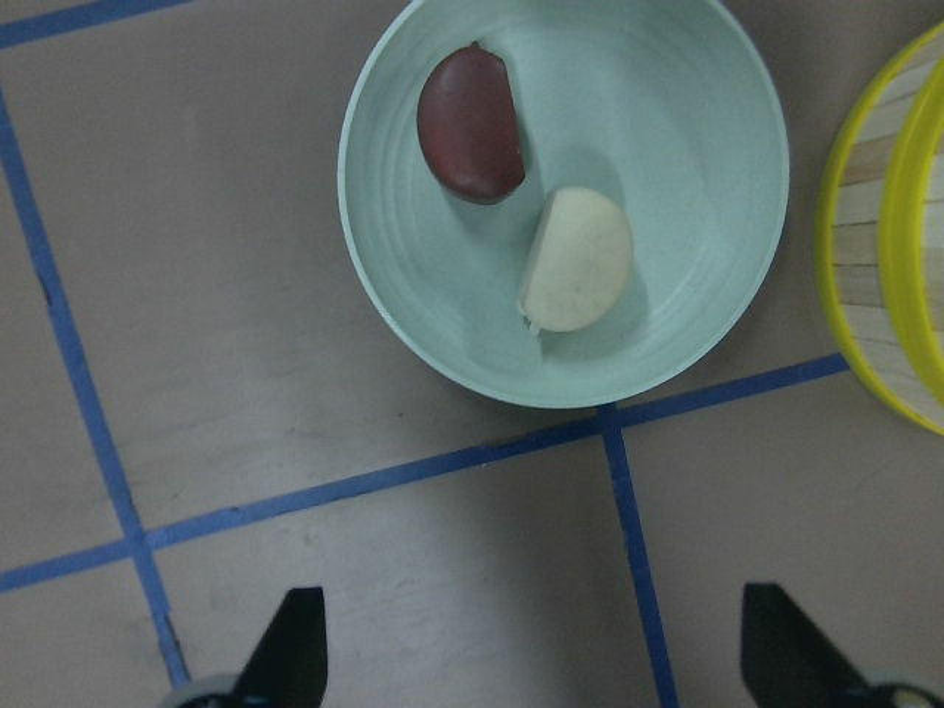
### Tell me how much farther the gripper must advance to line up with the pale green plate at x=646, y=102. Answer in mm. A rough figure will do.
171

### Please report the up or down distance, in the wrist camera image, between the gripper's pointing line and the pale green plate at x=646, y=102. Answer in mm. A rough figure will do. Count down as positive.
-158

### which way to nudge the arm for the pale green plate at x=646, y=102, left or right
right

